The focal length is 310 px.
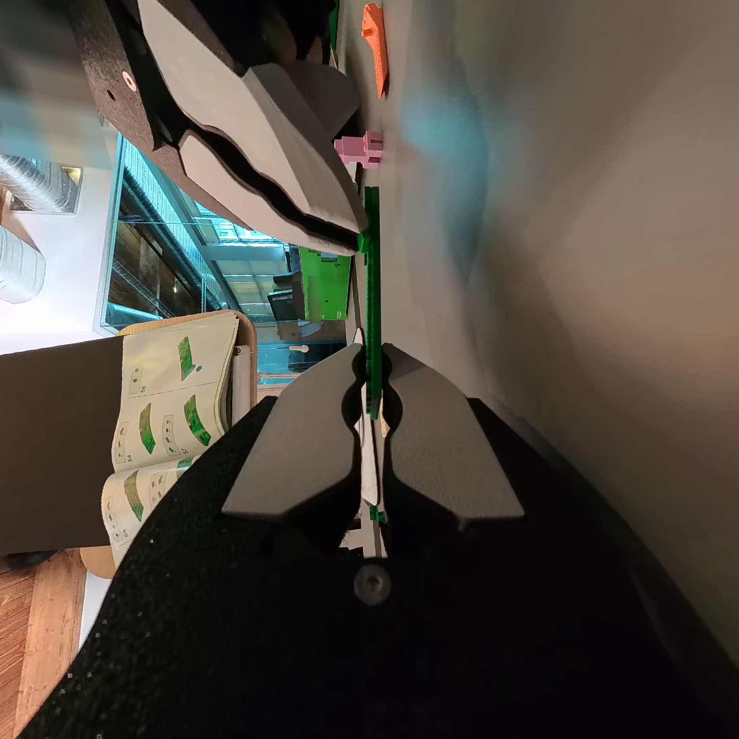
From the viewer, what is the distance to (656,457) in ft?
0.20

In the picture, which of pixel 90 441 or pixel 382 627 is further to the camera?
pixel 90 441

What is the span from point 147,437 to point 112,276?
4378 mm

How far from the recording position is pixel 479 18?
0.372 ft

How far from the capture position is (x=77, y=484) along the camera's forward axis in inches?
16.33

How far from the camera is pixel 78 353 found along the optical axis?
472 mm

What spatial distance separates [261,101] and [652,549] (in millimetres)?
154

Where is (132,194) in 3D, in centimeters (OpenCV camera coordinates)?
(-285.5, -210.9, 373.0)

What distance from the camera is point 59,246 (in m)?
2.56

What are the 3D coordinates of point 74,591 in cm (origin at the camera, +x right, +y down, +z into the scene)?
(-282.1, 212.6, 296.5)

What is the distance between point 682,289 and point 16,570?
4.57 metres

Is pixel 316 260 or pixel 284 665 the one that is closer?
pixel 284 665

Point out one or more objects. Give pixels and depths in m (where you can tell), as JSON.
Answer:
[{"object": "green box", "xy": [326, 288]}, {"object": "open instruction booklet", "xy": [176, 400], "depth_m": 0.401}, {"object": "plate", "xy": [372, 288], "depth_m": 0.116}]

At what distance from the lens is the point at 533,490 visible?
0.07m

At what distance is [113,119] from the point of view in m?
0.14

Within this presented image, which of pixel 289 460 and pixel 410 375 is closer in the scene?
pixel 289 460

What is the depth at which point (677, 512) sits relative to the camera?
5.8 centimetres
